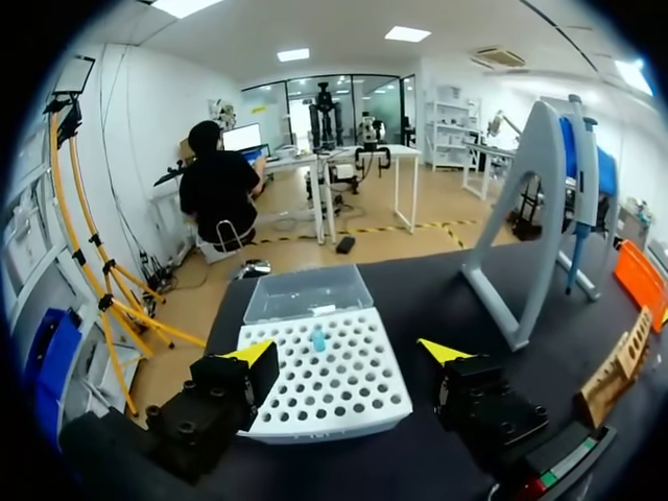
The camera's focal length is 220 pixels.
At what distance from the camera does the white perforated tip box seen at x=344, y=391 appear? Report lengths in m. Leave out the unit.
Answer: 0.138
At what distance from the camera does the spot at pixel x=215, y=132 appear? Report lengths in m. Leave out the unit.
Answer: 0.972
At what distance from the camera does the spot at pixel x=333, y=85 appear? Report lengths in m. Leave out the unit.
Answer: 4.075
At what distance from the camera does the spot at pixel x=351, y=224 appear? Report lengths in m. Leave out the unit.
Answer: 2.149
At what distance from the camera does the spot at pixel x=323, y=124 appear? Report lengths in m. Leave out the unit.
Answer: 2.498
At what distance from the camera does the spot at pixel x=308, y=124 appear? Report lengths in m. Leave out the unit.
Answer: 4.614
